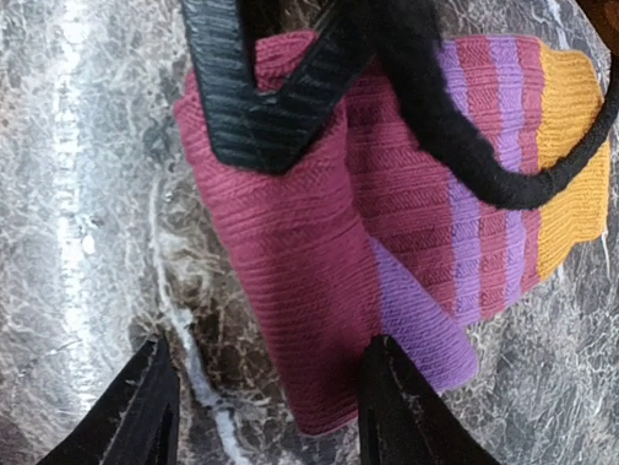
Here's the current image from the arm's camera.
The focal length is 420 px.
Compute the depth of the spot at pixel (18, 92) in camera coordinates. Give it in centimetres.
9.1 centimetres
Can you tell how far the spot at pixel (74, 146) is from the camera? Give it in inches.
3.8 inches
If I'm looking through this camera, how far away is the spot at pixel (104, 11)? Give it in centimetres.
9.5 centimetres
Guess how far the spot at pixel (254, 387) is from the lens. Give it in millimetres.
118 millimetres
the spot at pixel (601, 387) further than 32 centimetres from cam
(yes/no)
No
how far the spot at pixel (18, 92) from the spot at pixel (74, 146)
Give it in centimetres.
2.4 centimetres
